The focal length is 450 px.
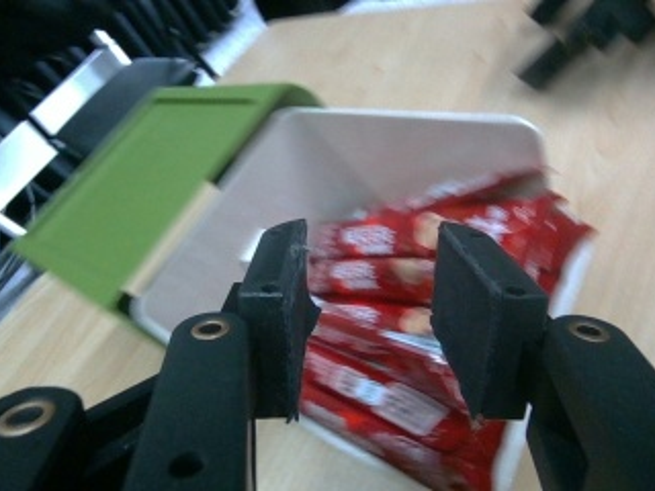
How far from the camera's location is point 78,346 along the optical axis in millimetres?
384

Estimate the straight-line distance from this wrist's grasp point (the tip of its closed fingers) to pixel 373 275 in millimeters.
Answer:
100

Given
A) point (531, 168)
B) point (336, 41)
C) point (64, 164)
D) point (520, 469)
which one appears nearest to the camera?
point (531, 168)

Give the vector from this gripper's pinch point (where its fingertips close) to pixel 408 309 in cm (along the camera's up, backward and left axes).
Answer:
(-2.0, -7.9, -2.4)

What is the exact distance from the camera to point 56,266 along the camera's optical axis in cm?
22.5

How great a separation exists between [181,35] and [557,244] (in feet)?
7.359

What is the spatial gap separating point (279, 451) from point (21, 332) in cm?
32.5

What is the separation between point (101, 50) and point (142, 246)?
65.02 inches

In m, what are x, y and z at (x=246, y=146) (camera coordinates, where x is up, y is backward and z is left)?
(0.051, -0.231, 0.042)

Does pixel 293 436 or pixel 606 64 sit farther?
pixel 606 64

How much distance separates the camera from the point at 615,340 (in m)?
0.067

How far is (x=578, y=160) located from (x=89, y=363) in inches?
15.61

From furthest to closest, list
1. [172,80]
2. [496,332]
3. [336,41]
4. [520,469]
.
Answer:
1. [172,80]
2. [336,41]
3. [520,469]
4. [496,332]

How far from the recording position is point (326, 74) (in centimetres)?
47.9

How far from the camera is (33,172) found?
64.28 inches

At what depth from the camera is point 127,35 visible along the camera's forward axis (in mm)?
1891

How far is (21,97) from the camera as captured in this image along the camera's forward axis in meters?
1.545

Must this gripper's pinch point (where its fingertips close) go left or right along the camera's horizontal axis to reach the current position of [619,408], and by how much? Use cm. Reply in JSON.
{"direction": "right", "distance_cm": 2.6}

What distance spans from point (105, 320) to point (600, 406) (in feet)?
1.342

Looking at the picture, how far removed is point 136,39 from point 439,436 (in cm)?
218.8

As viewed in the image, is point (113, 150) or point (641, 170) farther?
point (113, 150)

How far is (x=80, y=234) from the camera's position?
23.8cm

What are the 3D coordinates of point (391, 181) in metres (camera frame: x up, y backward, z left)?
(0.035, -0.238, -0.035)

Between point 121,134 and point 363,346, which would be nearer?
point 363,346

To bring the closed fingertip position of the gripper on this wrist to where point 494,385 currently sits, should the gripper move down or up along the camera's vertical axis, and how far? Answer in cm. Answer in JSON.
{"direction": "down", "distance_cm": 1.7}

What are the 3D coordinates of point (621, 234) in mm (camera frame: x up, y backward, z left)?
(6, -240, -161)

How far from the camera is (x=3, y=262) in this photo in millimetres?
1806
